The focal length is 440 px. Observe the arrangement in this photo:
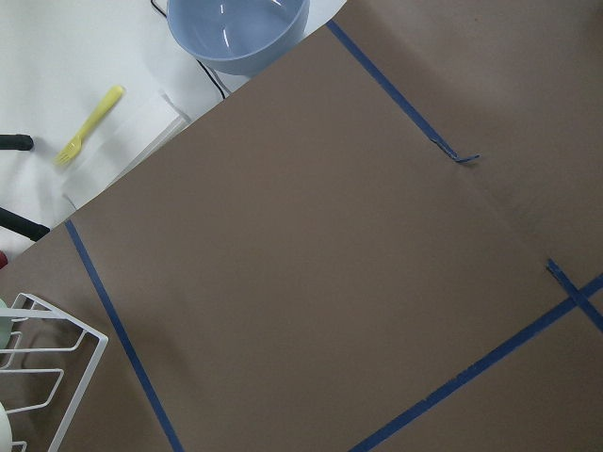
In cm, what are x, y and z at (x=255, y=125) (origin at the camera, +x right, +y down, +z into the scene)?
(-5.4, -12.0, 51.0)

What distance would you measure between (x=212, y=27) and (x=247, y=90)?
0.167 m

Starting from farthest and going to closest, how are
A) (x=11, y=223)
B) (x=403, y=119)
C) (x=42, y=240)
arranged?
(x=11, y=223), (x=42, y=240), (x=403, y=119)

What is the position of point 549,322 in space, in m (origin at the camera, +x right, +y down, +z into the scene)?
(0.223, 0.085, 0.394)

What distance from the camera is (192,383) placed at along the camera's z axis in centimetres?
45.7

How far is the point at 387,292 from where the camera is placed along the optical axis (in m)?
0.432

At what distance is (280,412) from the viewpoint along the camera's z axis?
43.0cm

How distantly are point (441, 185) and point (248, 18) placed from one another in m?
0.389

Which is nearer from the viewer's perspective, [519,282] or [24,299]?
[519,282]

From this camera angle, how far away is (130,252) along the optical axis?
0.510m

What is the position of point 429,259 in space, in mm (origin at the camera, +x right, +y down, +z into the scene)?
(125, 30, 431)

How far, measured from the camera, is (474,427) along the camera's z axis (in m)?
0.388

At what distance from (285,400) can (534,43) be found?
0.446 metres

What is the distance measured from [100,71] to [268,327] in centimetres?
53.4

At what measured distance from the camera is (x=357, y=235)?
1.485ft

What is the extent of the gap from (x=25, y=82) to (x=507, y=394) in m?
0.847

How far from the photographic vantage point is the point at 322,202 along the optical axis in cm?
46.9

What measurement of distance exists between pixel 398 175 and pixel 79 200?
48.3cm

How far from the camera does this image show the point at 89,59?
2.378 feet

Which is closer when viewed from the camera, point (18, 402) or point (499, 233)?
point (499, 233)

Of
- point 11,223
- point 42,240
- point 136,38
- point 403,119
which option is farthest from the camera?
point 136,38

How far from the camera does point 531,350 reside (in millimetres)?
392
